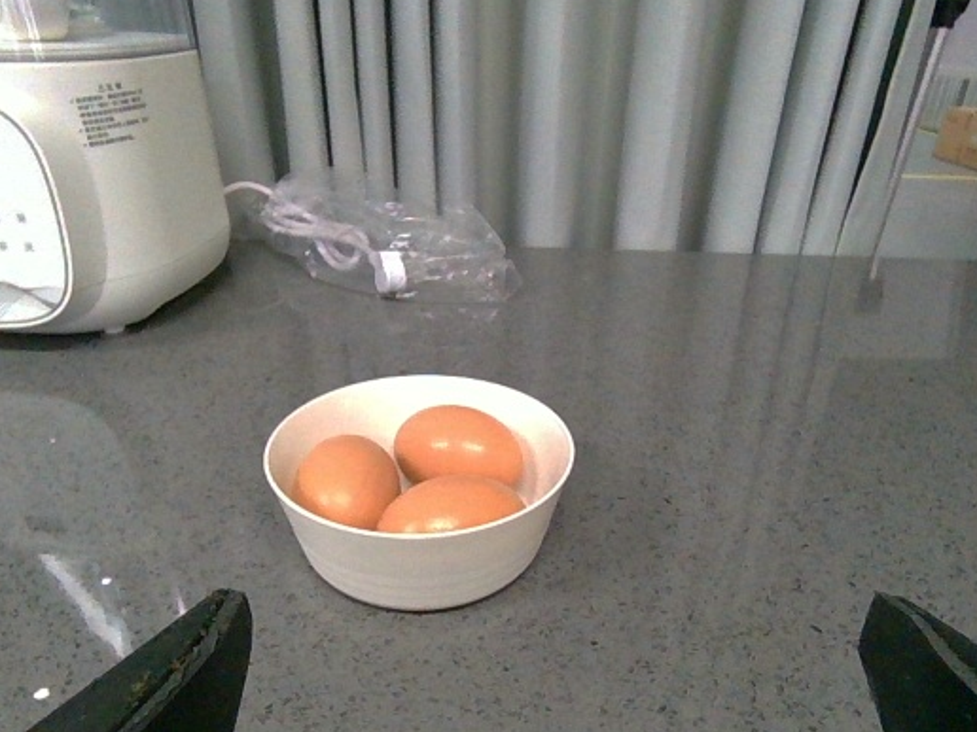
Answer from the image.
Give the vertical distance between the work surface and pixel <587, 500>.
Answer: roughly 0 mm
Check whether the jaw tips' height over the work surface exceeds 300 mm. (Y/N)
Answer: N
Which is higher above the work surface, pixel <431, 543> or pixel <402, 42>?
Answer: pixel <402, 42>
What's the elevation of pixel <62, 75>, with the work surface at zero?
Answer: roughly 165 mm
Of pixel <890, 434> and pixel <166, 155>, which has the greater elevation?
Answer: pixel <166, 155>
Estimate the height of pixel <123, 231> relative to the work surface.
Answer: roughly 77 mm
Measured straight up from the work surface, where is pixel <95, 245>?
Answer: roughly 73 mm
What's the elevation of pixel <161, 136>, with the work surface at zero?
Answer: roughly 127 mm
